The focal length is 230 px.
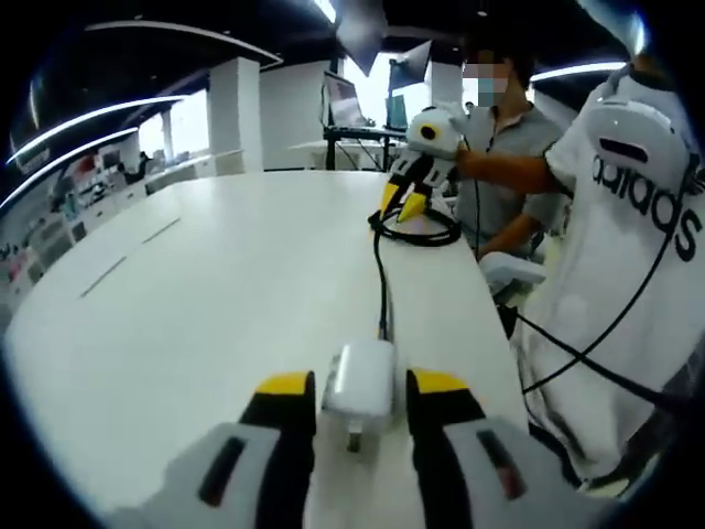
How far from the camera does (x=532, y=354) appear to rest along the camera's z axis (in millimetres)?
241

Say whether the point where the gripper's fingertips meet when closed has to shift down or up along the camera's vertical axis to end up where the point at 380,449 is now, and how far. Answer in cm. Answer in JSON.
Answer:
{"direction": "down", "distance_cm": 5.5}

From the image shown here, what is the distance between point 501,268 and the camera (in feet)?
1.370

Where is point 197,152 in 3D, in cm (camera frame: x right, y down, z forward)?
(-372.9, -260.5, 402.7)

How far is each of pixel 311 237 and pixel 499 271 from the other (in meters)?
0.380

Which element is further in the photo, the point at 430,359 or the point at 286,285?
the point at 286,285

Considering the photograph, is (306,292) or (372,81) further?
(372,81)

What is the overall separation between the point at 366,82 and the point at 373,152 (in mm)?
3149

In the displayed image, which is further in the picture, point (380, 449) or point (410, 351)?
point (410, 351)

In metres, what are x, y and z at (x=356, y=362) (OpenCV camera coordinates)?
(0.000, 0.053, 0.119)

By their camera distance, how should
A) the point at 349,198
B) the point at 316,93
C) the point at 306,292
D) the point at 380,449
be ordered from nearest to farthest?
the point at 380,449 < the point at 306,292 < the point at 349,198 < the point at 316,93

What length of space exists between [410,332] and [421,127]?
0.279 m

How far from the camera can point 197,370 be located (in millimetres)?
134

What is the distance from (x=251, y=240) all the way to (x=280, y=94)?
548.2cm

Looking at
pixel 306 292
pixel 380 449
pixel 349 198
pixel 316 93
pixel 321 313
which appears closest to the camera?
pixel 380 449

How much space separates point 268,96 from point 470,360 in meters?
5.892

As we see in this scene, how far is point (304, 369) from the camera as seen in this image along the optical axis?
148 mm

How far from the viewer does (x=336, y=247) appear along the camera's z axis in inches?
11.59

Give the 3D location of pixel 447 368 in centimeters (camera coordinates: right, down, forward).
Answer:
(6.6, 7.6, 14.8)

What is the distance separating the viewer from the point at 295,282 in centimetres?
23.2

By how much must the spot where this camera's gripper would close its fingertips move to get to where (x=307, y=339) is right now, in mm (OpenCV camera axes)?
(-36, 9, 48)

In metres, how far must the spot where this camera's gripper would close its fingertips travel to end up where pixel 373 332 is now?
0.058

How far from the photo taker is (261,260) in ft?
0.875

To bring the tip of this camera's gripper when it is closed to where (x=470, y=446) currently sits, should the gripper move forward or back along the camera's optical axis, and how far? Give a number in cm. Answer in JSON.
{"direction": "back", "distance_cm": 7.9}

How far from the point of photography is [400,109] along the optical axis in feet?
4.319

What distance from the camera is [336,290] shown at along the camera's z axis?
8.82 inches

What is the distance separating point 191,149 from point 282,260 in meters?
5.997
